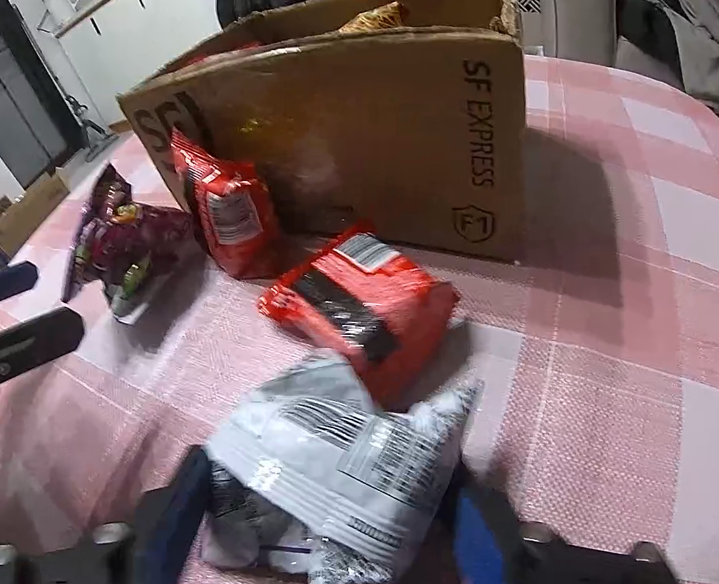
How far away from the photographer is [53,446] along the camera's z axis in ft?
0.574

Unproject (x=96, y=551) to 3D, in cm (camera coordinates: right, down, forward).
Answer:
(-5.3, 5.1, 5.7)

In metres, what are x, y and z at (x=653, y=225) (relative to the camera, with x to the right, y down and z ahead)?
(0.183, -0.049, 0.203)

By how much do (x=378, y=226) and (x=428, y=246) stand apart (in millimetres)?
28

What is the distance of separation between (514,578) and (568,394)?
10.5 cm

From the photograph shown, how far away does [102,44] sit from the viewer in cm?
191.9

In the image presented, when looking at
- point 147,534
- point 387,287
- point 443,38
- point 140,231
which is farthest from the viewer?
point 140,231

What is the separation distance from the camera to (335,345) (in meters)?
0.149

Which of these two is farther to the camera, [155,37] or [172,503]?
[155,37]

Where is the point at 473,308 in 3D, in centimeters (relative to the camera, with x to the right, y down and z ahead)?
(5.3, 0.7, 18.5)

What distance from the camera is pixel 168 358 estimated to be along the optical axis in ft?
0.659

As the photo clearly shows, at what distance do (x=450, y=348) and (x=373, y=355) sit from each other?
0.146 feet

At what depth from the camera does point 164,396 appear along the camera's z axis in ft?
0.605

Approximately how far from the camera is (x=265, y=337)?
0.197 metres

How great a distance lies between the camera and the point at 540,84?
357mm

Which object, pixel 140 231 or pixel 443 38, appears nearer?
pixel 443 38

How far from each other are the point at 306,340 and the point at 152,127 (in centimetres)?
16.1

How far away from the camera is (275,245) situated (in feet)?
0.745

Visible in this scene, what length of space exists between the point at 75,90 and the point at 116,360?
319.5 cm

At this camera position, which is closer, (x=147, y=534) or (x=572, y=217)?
(x=147, y=534)

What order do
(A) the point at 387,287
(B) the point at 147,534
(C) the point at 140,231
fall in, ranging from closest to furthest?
(B) the point at 147,534 < (A) the point at 387,287 < (C) the point at 140,231

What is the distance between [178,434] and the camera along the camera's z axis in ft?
0.552

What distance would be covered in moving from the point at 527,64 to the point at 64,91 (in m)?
3.133
